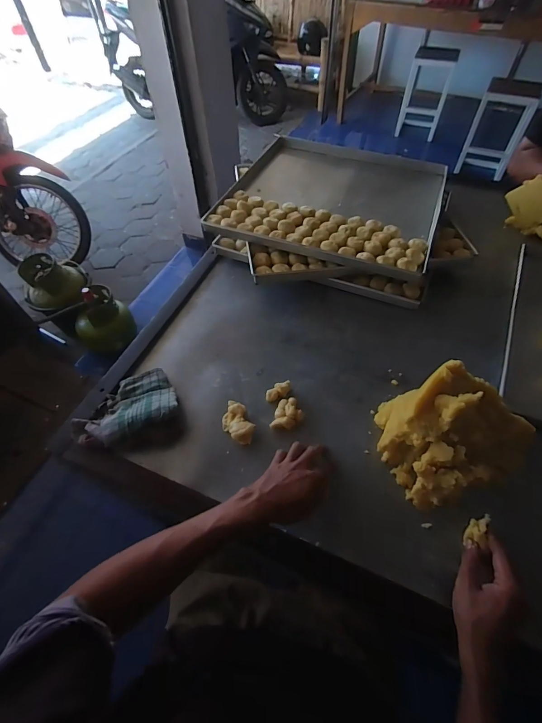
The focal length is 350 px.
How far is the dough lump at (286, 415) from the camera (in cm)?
61.6
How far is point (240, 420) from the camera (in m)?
0.592
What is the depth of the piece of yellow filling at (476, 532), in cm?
47.1
